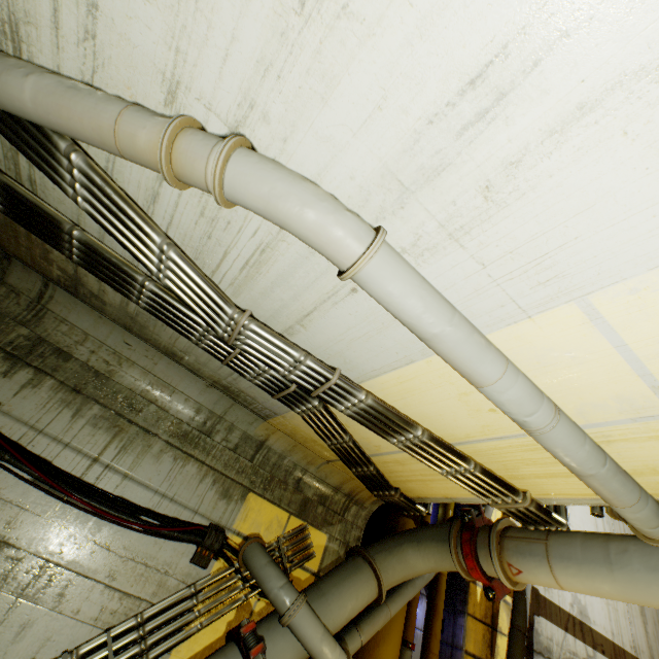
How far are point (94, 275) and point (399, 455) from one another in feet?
11.0

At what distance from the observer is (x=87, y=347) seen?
3.69 meters

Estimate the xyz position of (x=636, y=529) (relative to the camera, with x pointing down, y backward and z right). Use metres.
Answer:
(1.49, -2.46, 2.29)

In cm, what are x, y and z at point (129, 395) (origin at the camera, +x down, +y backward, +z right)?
(76, -378, -229)

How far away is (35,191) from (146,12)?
1.80 meters

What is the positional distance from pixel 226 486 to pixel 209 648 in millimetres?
1487

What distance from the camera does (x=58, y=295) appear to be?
3508 millimetres

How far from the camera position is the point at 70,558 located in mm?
3031

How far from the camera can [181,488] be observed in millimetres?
3732

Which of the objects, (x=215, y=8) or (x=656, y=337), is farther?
(x=656, y=337)

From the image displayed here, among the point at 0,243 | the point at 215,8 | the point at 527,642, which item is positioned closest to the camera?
the point at 215,8

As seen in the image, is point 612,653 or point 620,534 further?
point 612,653

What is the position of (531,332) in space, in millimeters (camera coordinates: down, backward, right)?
(14, -1810, 1111)

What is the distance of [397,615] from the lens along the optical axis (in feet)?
14.3

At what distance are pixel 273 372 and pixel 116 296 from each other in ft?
5.55

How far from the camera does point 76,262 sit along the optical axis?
2.72 meters

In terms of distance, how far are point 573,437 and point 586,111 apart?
175 centimetres

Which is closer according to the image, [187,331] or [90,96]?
[90,96]

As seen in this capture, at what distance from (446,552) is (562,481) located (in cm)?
186

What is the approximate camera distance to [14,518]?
2.93 meters

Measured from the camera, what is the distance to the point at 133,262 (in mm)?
2643

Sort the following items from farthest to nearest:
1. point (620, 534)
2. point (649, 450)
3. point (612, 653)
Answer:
point (612, 653) > point (620, 534) > point (649, 450)

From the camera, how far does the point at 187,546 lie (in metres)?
3.57
